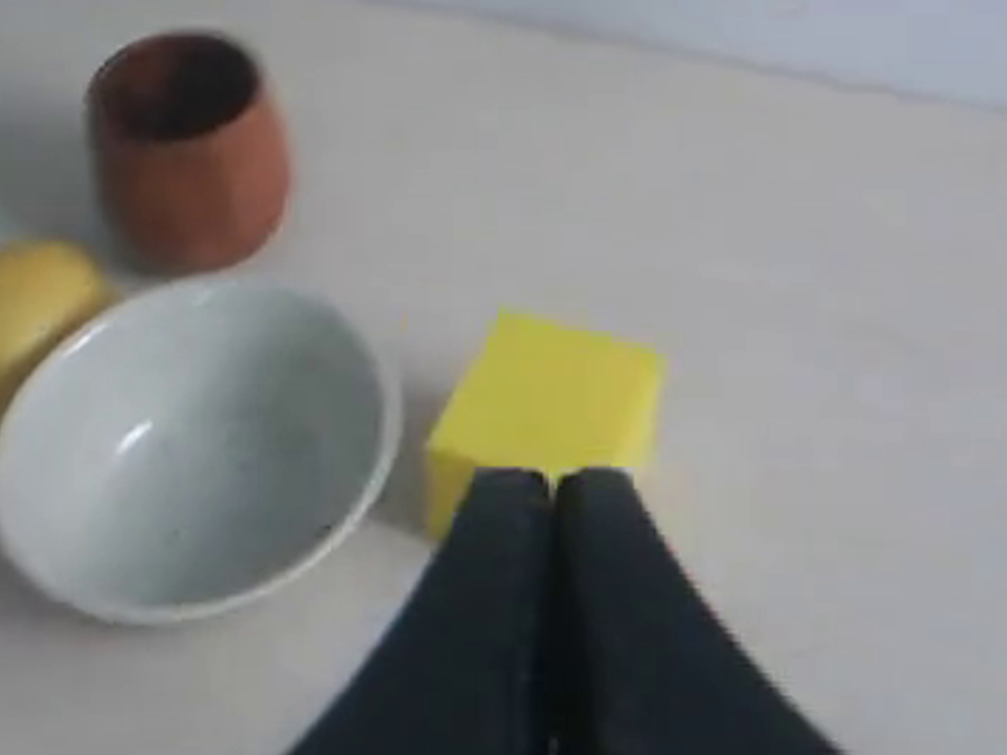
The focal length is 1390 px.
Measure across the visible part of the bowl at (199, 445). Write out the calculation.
Physical size ≈ 12.8 cm
Edges: (47, 595), (333, 309)
Size in pixels = √((333 - 47)² + (595 - 309)²) = 404 px
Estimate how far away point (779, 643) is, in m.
0.461
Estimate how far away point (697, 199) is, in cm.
59.4
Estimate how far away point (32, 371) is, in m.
0.476
